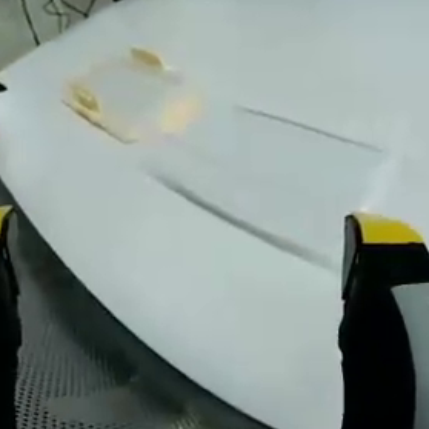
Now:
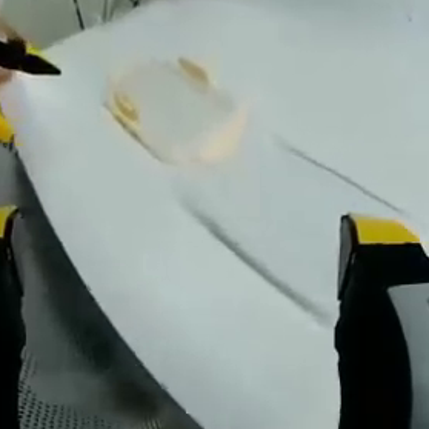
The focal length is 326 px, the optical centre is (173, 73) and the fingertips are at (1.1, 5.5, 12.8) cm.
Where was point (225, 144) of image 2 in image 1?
[184, 117]
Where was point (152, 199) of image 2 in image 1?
[120, 176]
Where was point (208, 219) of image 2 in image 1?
[176, 184]
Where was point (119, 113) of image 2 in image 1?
[79, 106]
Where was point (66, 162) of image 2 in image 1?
[37, 159]
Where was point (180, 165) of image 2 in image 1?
[142, 141]
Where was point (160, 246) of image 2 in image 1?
[133, 217]
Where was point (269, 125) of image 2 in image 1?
[226, 95]
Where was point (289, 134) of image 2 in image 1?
[246, 99]
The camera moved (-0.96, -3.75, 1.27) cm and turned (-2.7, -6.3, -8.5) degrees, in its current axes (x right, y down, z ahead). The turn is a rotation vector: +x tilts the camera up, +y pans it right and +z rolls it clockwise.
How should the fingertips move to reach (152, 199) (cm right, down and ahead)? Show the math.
In image 1: (120, 176)
Lens distortion: small
Corrected for the turn = (120, 176) rotated by (2.7, 6.3, 8.5) degrees = (144, 152)
Disparity in y = 152 - 199 = -47 px
Pixels from centre = 152 - 73 = 79 px
Depth = (focal length * move down - pixels from centre * move ahead) / disparity = (326 * (-3.75) - 79 * 1.27) / (-47) = (-1222.5 - 100.33) / (-47) = -1322.83 / (-47) = 28.1 cm
Right of the camera ≈ -1.8 cm
Down from the camera ≈ 11.4 cm
From the fingertips = (right, down, depth) - fingertips = (-1.8, 11.4, 28.1) - (1.1, 5.5, 12.8) = (-2.9, 5.9, 15.3) cm
Is that point where the fingertips would close? no
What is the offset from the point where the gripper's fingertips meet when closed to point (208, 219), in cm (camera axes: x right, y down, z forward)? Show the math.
In image 1: (176, 184)
Lens distortion: too large to triangulate
Depth ≈ 24.4 cm
Right of the camera ≈ 2.9 cm
Down from the camera ≈ 11.8 cm
From the fingertips = (right, down, depth) - fingertips = (2.9, 11.8, 24.4) - (1.1, 5.5, 12.8) = (1.8, 6.3, 11.6) cm
Is that point where the fingertips would close? no
